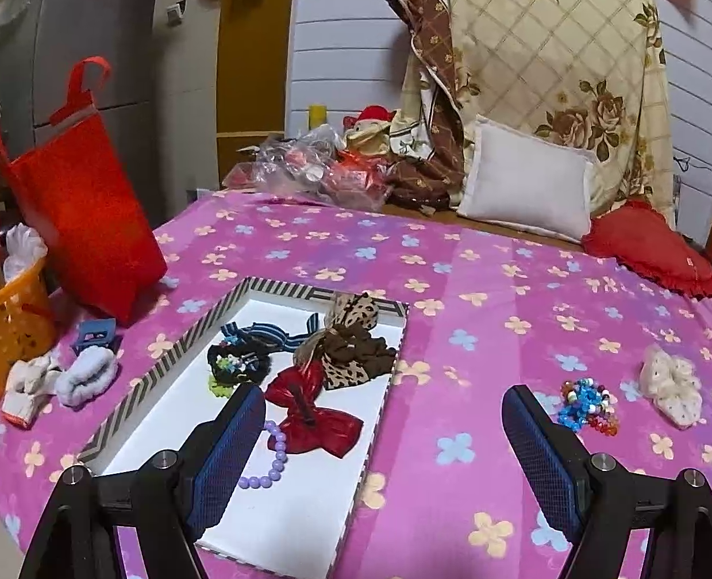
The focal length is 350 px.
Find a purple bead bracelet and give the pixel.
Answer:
[270,460]

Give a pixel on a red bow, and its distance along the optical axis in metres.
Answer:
(314,420), 0.291 metres

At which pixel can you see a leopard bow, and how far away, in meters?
(351, 339), 0.387 meters

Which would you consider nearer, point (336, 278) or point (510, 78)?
point (336, 278)

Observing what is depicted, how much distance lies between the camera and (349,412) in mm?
321

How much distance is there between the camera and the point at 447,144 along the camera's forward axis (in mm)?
970

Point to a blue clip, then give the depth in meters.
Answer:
(95, 333), 0.366 meters

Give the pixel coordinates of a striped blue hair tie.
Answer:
[268,336]

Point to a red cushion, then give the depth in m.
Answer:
[653,259], 0.625 m

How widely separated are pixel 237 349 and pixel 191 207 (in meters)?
0.55

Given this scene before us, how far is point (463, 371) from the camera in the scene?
1.224 ft

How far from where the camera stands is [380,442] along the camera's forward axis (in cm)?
29.2

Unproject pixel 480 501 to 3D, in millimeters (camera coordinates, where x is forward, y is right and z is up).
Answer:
(235, 97, -171)

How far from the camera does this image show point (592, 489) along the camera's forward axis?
5.8 cm

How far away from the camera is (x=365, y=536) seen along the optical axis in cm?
21.4

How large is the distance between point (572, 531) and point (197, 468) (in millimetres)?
86

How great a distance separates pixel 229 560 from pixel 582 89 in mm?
1298

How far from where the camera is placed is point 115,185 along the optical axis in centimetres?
35.2

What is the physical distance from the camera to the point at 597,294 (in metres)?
0.54

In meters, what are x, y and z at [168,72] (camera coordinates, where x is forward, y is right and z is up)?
(1.255, -0.897, 1.013)

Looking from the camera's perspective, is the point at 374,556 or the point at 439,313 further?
the point at 439,313

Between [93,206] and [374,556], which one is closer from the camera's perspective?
[374,556]

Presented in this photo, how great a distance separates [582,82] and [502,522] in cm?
116.6
